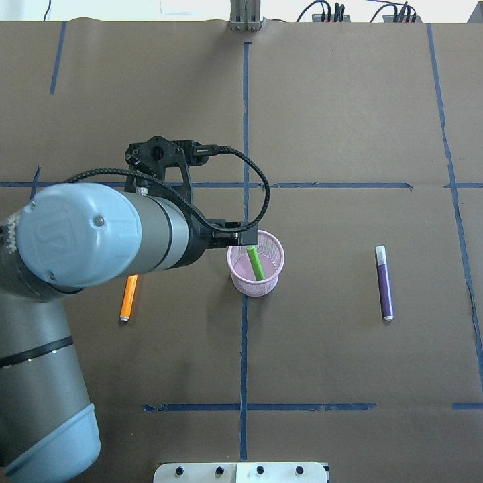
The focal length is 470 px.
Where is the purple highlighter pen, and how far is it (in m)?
(385, 287), 0.817 m
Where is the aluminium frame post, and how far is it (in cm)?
(245, 15), 99.2 cm
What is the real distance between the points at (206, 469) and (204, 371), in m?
0.15
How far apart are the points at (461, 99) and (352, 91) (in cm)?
22.7
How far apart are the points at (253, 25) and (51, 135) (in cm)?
48.4
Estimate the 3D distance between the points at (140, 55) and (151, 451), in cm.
78.2
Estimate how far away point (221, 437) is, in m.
0.74
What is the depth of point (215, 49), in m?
1.01
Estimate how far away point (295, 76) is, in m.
0.99
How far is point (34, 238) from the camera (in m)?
0.34
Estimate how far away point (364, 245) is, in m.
0.86
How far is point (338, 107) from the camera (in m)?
0.97
